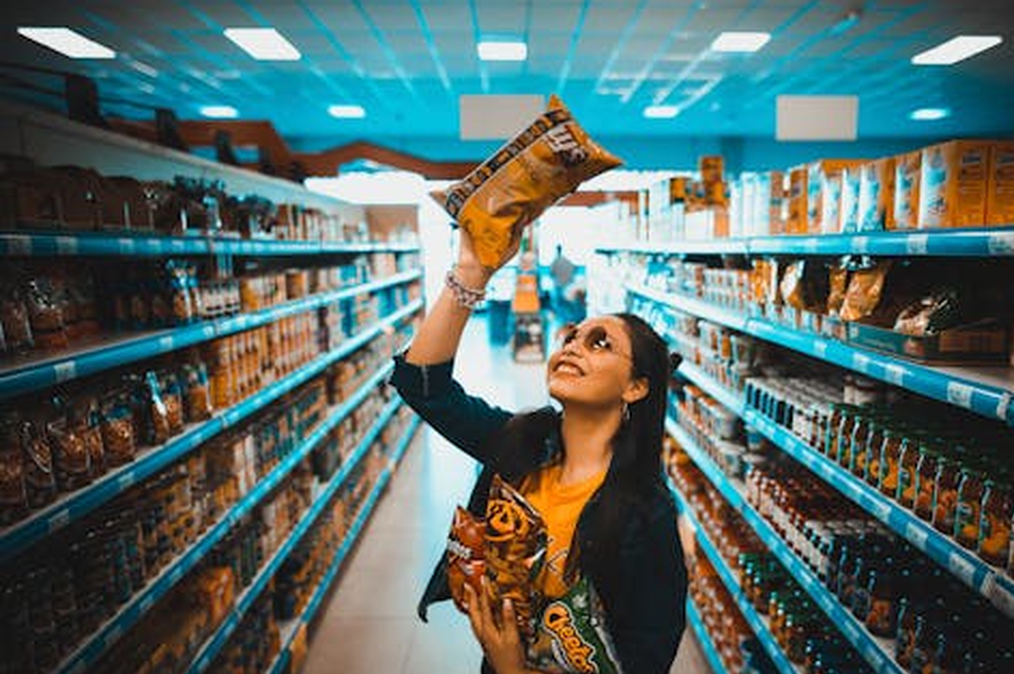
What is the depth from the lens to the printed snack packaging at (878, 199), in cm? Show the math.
Edges: (878, 159), (874, 231)
Real size across the line of sight ≈ 19.2 cm
Size in pixels = √((878 − 874)² + (231 − 159)²) = 72 px
Focal length ≈ 670 px
Distance from the camera = focal length × real size / size in pixels = 670 × 19.2 / 72 = 178.7 cm
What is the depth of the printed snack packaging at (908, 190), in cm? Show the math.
Edges: (908, 152), (905, 229)
Real size across the line of sight ≈ 19.2 cm
Size in pixels = √((908 − 905)² + (229 − 152)²) = 77 px
Distance from the camera = focal length × real size / size in pixels = 670 × 19.2 / 77 = 167.1 cm
